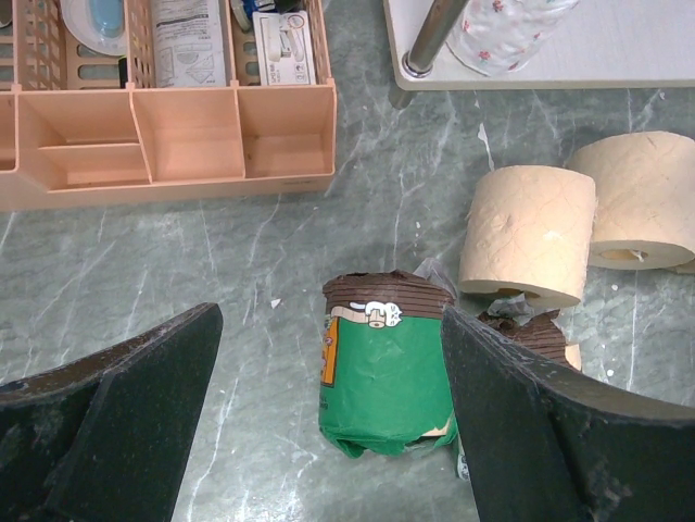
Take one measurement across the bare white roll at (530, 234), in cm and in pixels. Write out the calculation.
Actual size: about 10.2 cm
Opposite edges: (468, 224), (588, 244)
Size in pixels = sqrt((588 - 468)^2 + (244 - 224)^2) = 122 px
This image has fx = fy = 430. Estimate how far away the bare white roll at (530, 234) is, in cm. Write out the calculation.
Depth = focal length * actual size / size in pixels = 430 * 10.2 / 122 = 36.0 cm
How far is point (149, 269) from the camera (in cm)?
39.6
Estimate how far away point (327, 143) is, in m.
0.411
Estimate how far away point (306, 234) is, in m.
0.427
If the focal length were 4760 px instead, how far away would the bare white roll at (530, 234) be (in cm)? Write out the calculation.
Depth = focal length * actual size / size in pixels = 4760 * 10.2 / 122 = 398.0 cm
